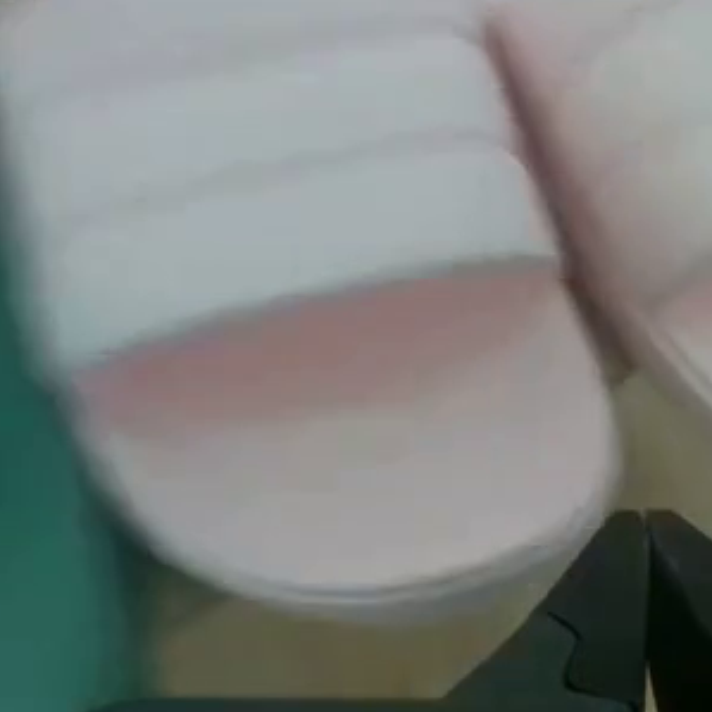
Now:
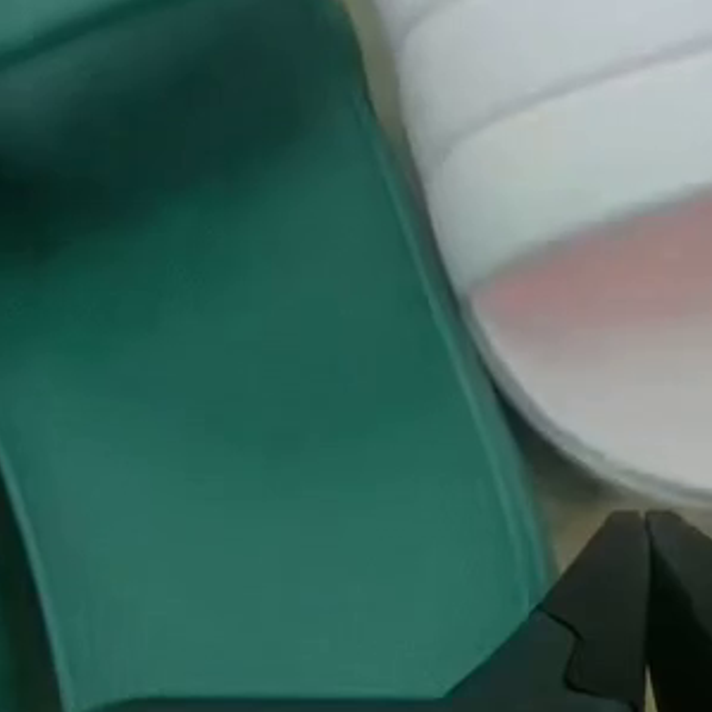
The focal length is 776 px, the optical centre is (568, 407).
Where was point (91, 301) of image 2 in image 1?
out of view
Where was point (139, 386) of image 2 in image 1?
out of view
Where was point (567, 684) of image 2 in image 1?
on the gripper
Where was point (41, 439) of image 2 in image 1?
out of view
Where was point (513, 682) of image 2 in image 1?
on the gripper
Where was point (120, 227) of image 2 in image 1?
out of view
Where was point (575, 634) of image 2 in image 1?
on the gripper
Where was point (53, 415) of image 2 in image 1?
out of view
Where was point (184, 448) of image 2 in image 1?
out of view
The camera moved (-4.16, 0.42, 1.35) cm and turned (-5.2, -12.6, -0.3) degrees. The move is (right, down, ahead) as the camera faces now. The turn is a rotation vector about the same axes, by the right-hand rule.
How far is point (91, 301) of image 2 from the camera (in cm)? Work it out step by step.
Same point in image 1: out of view, so can't triangulate
Estimated depth ≈ 14.5 cm
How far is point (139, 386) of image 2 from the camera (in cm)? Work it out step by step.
Same point in image 1: out of view, so can't triangulate
Estimated depth ≈ 13.8 cm
